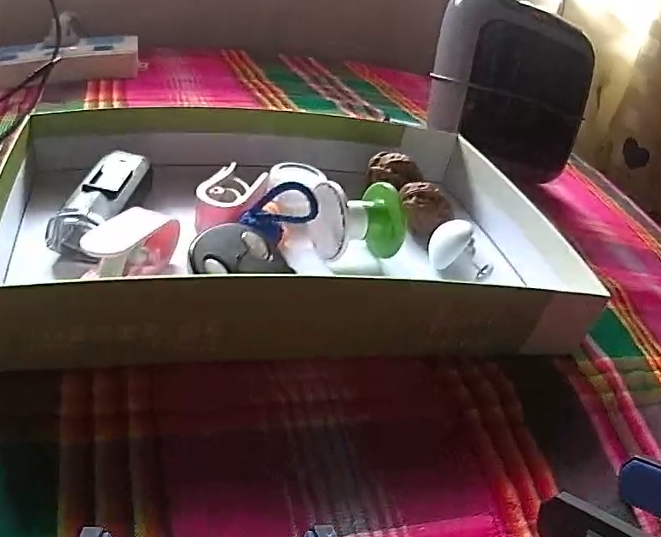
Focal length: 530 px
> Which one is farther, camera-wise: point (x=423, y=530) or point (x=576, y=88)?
Point (x=576, y=88)
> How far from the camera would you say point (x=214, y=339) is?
0.157 m
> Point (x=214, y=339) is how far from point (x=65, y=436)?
0.054 m
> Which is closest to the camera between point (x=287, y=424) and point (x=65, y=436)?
Point (x=65, y=436)
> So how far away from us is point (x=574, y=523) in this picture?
0.128 m
